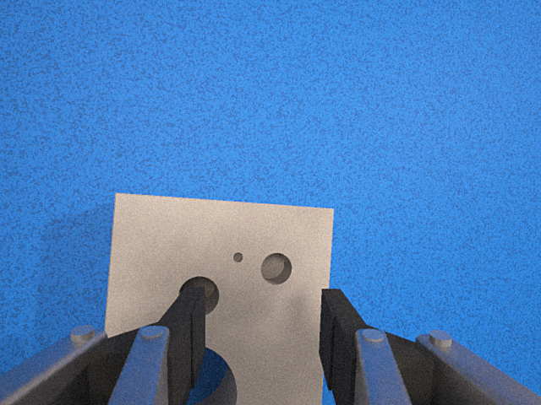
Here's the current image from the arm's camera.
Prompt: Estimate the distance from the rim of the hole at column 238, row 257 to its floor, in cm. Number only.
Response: 0.4

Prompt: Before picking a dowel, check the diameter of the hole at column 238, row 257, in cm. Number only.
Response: 0.4

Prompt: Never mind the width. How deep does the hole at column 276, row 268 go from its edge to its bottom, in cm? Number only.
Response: 1.3

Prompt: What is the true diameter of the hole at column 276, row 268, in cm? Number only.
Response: 1.4

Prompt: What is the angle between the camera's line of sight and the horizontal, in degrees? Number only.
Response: 78

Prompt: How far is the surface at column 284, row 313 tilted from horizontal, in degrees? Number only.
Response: 0

